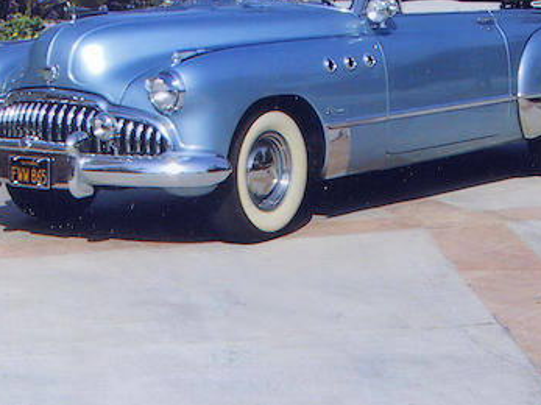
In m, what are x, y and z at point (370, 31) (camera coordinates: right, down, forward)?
(0.59, -1.02, 8.17)

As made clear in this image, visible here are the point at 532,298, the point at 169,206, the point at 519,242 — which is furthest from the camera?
the point at 169,206

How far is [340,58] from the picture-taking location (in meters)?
7.87

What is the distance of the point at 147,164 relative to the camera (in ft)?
23.1

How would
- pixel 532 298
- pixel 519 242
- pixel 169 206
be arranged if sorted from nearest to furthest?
pixel 532 298
pixel 519 242
pixel 169 206

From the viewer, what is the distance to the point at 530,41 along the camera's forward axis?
922cm

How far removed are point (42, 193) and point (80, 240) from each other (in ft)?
2.15

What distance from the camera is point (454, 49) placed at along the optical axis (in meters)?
8.59

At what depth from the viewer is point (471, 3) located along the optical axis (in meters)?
9.77

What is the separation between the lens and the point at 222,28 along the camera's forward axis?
7.62 meters

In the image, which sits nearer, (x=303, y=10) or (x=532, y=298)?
(x=532, y=298)

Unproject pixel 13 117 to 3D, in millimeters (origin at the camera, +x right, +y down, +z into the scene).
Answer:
(-1411, -467, 7577)

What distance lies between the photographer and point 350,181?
9.83 meters

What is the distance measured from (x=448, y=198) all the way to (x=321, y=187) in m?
0.98

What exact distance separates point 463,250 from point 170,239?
1.66 meters

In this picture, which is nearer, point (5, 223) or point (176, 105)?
point (176, 105)

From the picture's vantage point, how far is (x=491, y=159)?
35.3 feet

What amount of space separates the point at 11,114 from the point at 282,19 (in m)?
1.64

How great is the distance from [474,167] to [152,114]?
3.94m

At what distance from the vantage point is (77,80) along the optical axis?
7.29 meters

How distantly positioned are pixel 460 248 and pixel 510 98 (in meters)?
1.94

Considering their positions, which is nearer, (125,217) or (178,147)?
(178,147)

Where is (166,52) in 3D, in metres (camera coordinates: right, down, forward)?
(-0.56, -0.80, 7.32)
